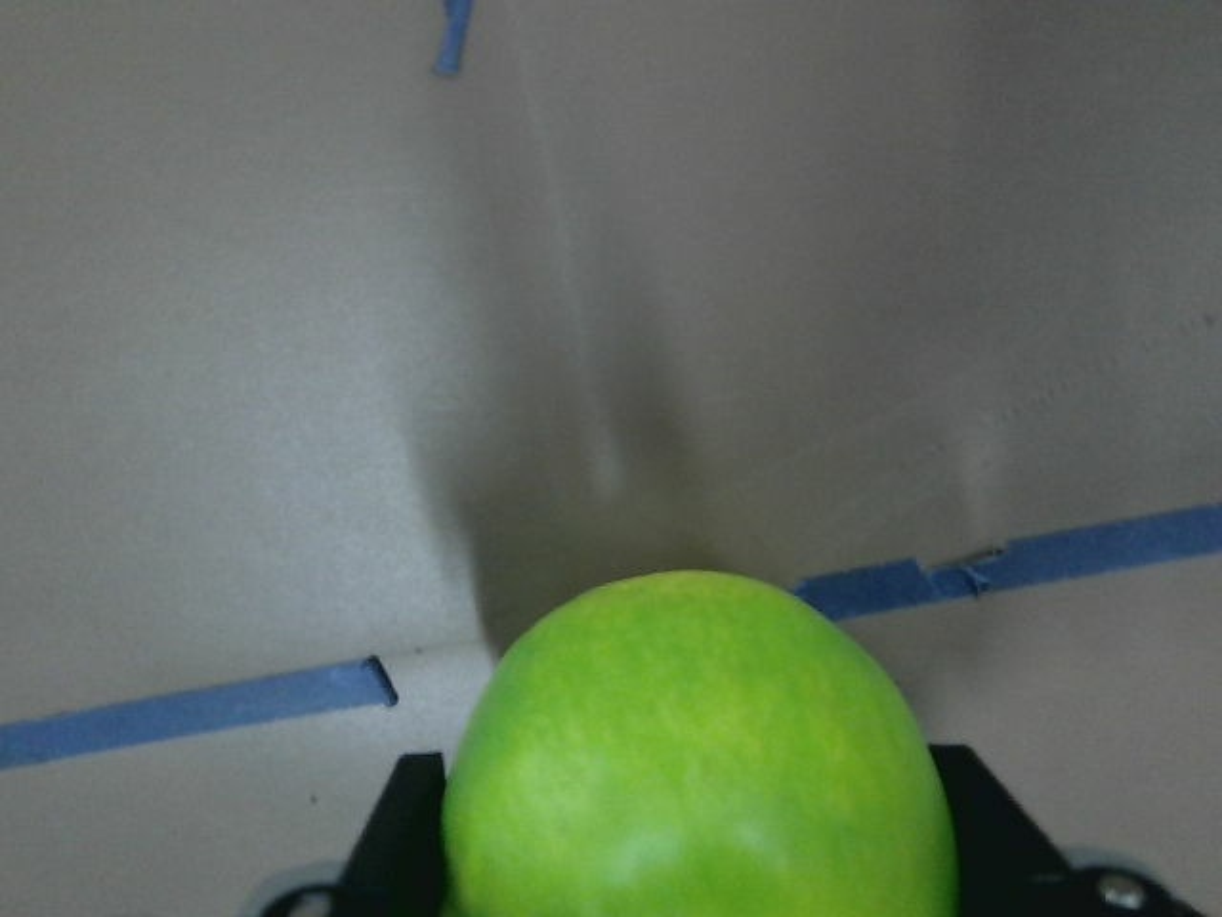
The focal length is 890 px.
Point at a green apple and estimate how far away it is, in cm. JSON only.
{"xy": [684, 746], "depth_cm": 11.7}
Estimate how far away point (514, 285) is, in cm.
14.1
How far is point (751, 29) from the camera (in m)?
0.128
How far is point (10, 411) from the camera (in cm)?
15.1
